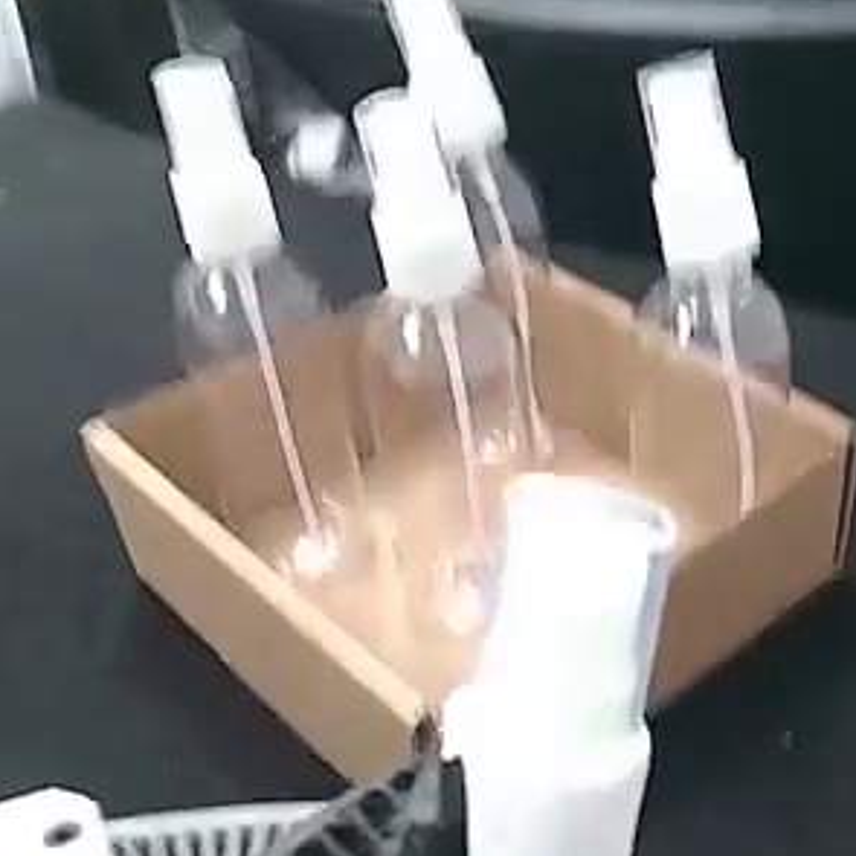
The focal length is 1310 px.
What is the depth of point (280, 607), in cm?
29.7
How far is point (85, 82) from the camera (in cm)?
170.2
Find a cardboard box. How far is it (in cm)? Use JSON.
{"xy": [340, 671], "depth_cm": 28.4}
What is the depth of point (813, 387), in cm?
41.8
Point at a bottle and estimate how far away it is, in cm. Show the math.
Location: (288, 465)
Edge pixels: (197, 60), (307, 580)
Size in pixels = √((307 - 197)² + (580 - 60)²) = 532 px
Real size ≈ 13.6 cm
Depth = focal length · real size / size in pixels = 1310 · 13.6 / 532 = 33.5 cm
